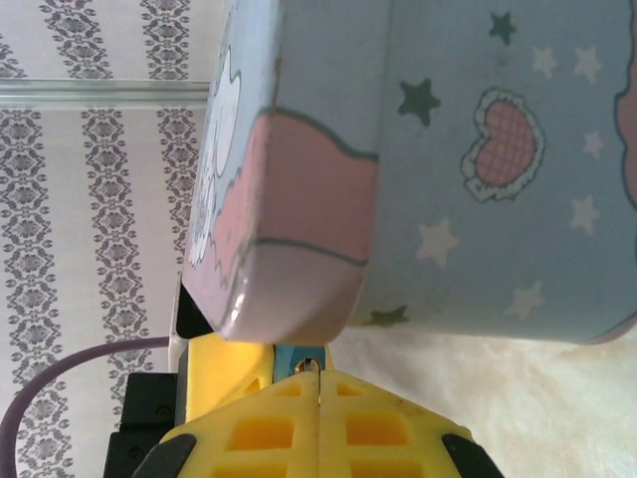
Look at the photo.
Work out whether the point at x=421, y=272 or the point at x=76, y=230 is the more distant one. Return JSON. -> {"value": "point at x=76, y=230"}
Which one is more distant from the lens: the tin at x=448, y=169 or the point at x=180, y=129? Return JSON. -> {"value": "point at x=180, y=129"}
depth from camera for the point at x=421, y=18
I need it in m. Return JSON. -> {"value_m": 0.065}
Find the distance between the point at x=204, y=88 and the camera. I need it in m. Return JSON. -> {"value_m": 0.788}
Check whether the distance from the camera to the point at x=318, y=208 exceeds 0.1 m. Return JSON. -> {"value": false}
